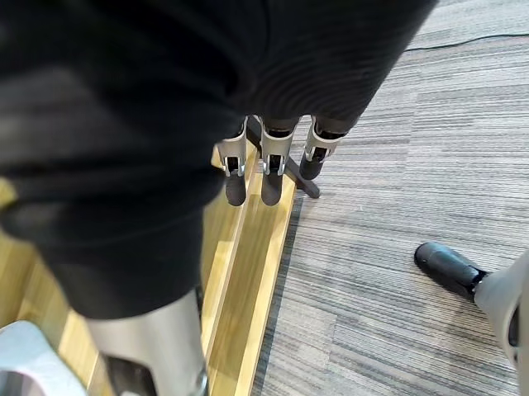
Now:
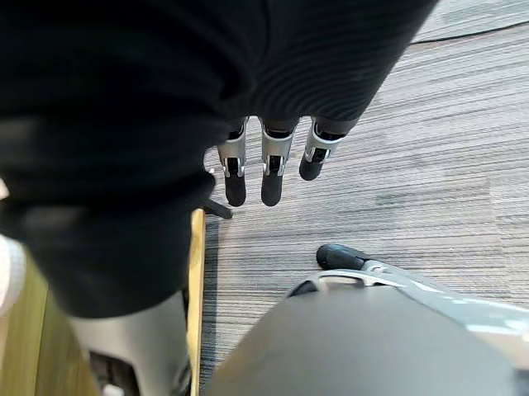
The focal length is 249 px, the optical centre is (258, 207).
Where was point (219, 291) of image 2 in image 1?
[291, 268]
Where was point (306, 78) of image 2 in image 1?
on the gripper
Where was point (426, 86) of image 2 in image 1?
out of view
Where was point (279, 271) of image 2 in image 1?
[361, 263]
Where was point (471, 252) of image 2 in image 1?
out of view
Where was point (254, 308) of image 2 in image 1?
[325, 294]
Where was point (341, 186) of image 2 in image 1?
[461, 186]
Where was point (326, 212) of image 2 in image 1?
[434, 212]
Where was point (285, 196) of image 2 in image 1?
[385, 186]
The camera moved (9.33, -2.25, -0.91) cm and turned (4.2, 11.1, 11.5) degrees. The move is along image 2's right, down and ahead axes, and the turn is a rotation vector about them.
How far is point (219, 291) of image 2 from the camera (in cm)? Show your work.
Same point in image 1: (291, 268)
Lens distortion: small
Without the rotation = (291, 268) rotated by (-4.2, -11.1, -11.5) degrees = (256, 284)
Disparity in x = 256 - 219 = 37 px
Pixels from centre = 256 - 258 = -2 px
Depth = (focal length · move right - pixels from centre · move ahead) / disparity = (249 · 9.33 - (-2) · (-0.91)) / 37 = (2323.17 - 1.82) / 37 = 2321.35 / 37 = 62.7 cm
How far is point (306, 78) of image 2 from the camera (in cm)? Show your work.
Same point in image 1: it moves with the camera, so can't triangulate
Depth by eye ≈ 6.4 cm
